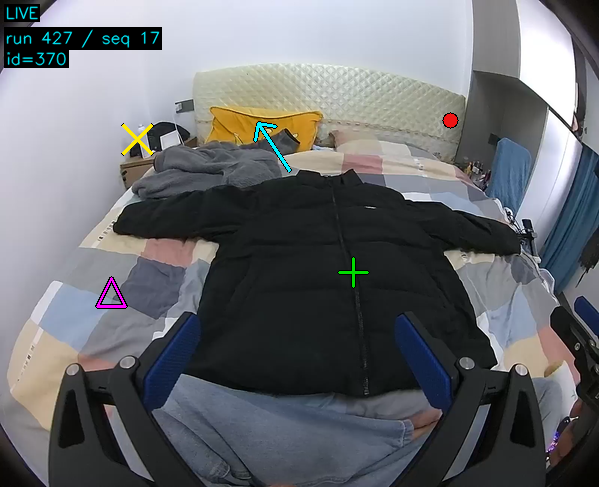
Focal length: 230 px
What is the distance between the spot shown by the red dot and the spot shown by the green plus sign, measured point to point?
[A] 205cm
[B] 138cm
[B] 138cm
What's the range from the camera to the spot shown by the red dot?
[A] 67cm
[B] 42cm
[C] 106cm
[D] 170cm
[C] 106cm
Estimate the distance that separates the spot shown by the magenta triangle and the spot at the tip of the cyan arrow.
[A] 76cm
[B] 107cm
[B] 107cm
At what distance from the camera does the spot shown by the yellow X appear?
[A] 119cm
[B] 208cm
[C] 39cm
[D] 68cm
[A] 119cm
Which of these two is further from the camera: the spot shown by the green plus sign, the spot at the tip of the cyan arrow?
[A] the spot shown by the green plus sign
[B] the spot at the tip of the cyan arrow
[B] the spot at the tip of the cyan arrow
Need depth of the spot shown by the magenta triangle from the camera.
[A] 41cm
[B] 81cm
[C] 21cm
[A] 41cm
